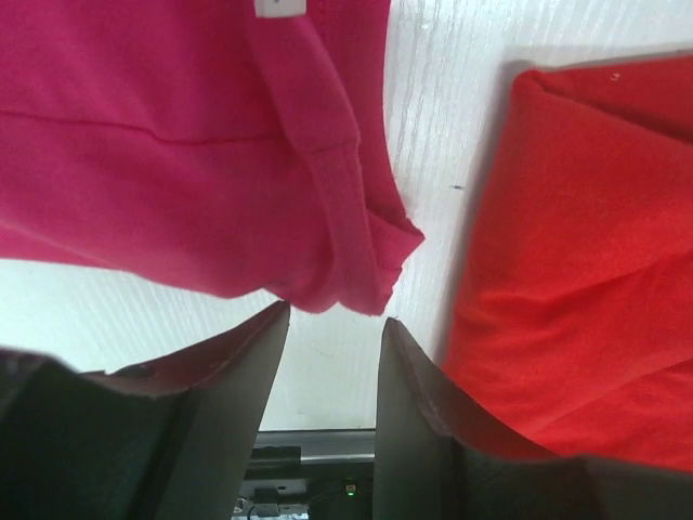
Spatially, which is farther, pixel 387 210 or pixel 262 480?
pixel 262 480

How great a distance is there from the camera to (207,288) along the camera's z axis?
6.07 inches

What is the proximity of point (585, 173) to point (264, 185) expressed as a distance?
3.68 inches

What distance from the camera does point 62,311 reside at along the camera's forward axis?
0.585 ft

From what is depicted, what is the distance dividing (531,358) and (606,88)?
97mm

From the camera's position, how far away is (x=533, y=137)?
4.76 inches

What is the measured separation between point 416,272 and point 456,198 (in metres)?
0.04

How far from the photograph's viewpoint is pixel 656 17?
0.12m

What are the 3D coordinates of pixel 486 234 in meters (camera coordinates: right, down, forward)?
(0.048, -0.011, 0.147)

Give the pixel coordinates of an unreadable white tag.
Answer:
(279, 9)

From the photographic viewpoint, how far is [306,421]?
254mm

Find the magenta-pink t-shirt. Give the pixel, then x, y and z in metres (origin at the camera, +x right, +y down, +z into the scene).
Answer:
(161,140), at (-0.055, -0.037, 0.124)

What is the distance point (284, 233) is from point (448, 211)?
0.06 m

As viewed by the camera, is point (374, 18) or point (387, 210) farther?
point (387, 210)

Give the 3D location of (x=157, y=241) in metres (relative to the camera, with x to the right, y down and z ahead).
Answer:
(-0.062, -0.008, 0.138)

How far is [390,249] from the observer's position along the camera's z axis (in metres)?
0.15

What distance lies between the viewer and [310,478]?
0.29 m

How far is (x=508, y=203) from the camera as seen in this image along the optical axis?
0.14 m

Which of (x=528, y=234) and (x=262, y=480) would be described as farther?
(x=262, y=480)
